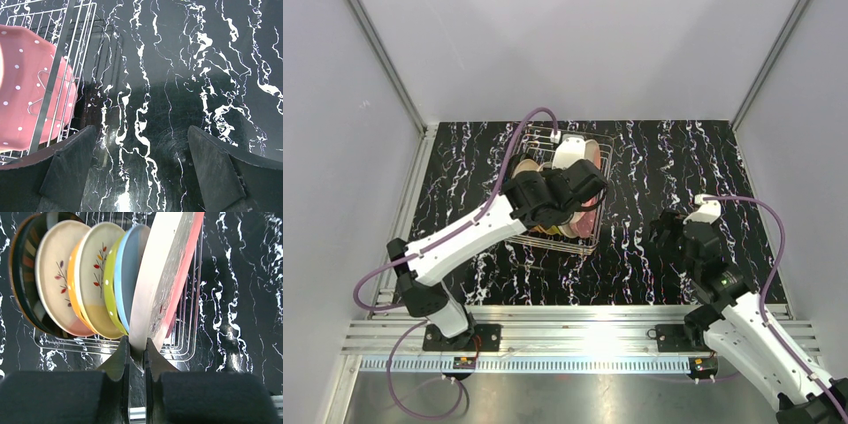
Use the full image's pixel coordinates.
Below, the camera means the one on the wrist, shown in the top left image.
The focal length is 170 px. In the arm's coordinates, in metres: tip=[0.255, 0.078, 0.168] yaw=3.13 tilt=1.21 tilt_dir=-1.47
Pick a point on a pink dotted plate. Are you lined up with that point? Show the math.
Pink dotted plate: at (26, 88)
Spot straight below the gripper: (169, 147)
Offset right in the picture ≈ -0.199 m
Offset up in the picture ≈ 0.086 m
Picture right, in the arm's axes = (cos(yaw), sin(yaw)) = (cos(3.13), sin(3.13)) = (-1.000, 0.012)
Picture up, in the arm's axes = (-sin(yaw), cos(yaw)) = (-0.012, -1.000)
Move = offset right × picture right + offset up × picture up = -0.199 × (-1.000, 0.012) + 0.086 × (-0.012, -1.000) = (0.198, -0.088) m
Target = tip + move = (0.255, 0.078) + (0.198, -0.088) = (0.453, -0.010) m
Length of the move = √(0.198² + (-0.088)²) = 0.217 m
Lined up (within 0.02 m)? 0.217 ≥ 0.02, so no
